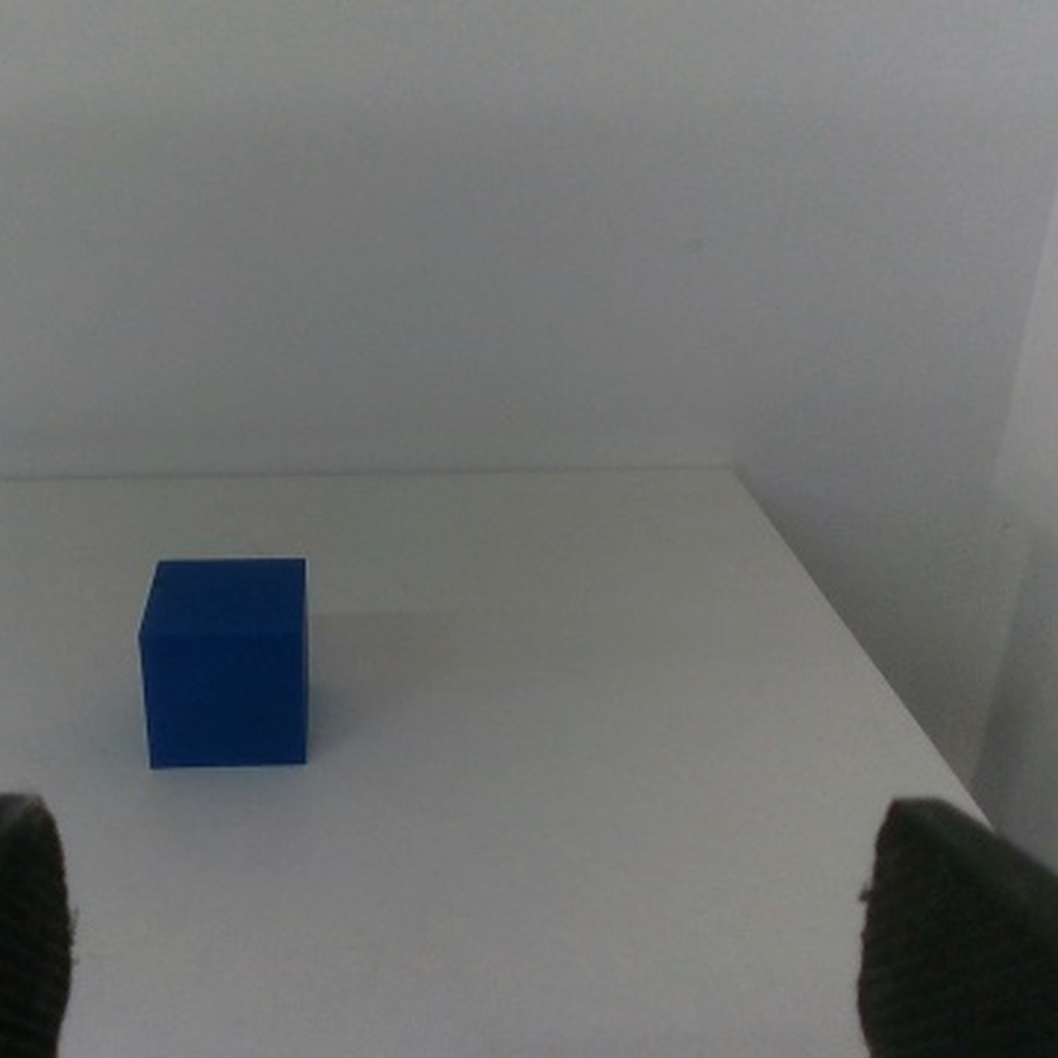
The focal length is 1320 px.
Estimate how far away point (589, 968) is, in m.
0.34
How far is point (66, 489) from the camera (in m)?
0.64
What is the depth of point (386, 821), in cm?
40.0
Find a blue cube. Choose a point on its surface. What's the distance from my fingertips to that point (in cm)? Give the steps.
Where the fingertips would meet: pixel (465, 894), depth ≈ 11.9 cm
Blue cube: pixel (221, 621), depth ≈ 40.8 cm
Forward = object depth − fingertip depth = 40.8 − 11.9 = 28.9 cm
Right of the fingertips ≈ -5.7 cm
Down from the fingertips ≈ -0.6 cm
Total distance = √(forward² + right² + down²) = √(28.9² + (-5.7)² + (-0.6)²) = 29.5 cm
